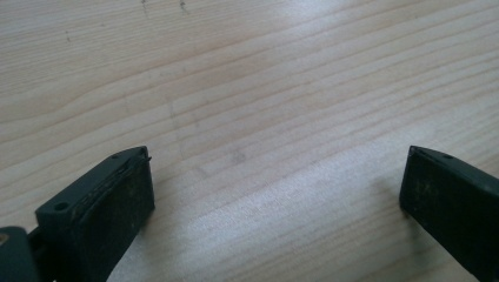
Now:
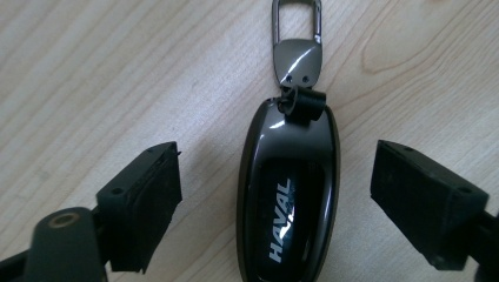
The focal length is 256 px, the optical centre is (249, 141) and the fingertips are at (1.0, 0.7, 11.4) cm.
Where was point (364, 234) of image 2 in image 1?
out of view
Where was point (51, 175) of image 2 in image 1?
[247, 160]
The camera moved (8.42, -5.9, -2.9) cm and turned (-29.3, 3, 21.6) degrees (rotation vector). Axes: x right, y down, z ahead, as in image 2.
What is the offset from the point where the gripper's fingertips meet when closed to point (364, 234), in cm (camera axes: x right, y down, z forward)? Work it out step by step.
Match in image 1: out of view, so can't triangulate
Depth by eye: about 12.1 cm
Right of the camera = (x - centre x) * depth / focal length = (364 - 249) * 12.1 / 256 = 5.4 cm
Down from the camera = (y - centre y) * depth / focal length = (234 - 141) * 12.1 / 256 = 4.4 cm
Offset = (right, down, depth) - fingertips = (5.4, 4.4, 12.1) - (1.0, 0.7, 11.4) = (4.4, 3.7, 0.7) cm
Between the fingers? no
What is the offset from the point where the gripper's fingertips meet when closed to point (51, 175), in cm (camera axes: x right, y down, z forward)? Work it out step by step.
Match in image 1: (247, 160)
Lens distortion: small
With the camera's turn undone = (247, 160) rotated by (29.3, -3, -21.6) degrees = (214, 27)
Shift in x = 214 - 51 = 163 px
Pixels from centre = 214 - 249 = -35 px
Depth = (focal length * move right - pixels from centre * move ahead) / shift = (256 * 8.42 - (-35) * (-2.9)) / 163 = (2155.52 - 101.5) / 163 = 2054.02 / 163 = 12.6 cm
Right of the camera: about -9.9 cm
Down from the camera: about 1.7 cm
Offset = (right, down, depth) - fingertips = (-9.9, 1.7, 12.6) - (1.0, 0.7, 11.4) = (-10.9, 1.0, 1.2) cm
Between the fingers? no
